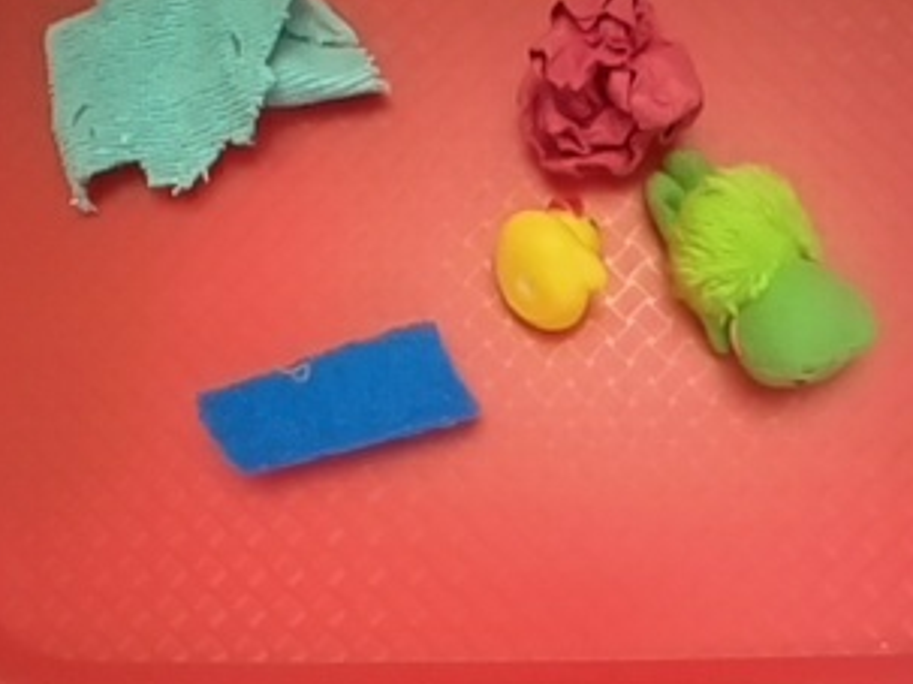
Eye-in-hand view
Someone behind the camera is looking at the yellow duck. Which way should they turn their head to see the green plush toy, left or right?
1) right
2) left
1
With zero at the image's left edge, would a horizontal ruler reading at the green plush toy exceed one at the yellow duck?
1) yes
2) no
1
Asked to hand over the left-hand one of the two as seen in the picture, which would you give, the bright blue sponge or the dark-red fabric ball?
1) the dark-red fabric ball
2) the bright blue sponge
2
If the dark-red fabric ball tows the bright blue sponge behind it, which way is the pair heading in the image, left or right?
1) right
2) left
1
